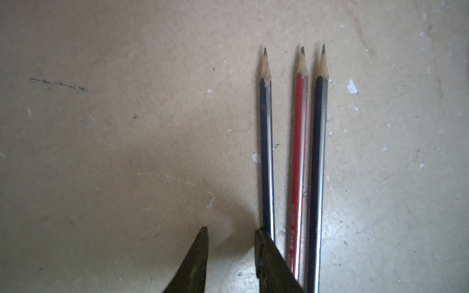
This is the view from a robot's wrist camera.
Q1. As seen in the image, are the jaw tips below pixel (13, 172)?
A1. yes

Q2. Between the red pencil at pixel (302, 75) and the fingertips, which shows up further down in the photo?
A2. the fingertips

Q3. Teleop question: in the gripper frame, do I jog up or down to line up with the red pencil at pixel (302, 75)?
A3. up

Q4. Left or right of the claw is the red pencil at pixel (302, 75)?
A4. right

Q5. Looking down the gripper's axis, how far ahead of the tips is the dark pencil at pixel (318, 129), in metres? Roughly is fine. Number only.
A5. 0.03

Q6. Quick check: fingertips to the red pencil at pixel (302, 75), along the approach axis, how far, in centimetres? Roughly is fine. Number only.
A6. 4

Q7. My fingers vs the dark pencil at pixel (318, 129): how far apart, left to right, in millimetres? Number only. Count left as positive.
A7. -51

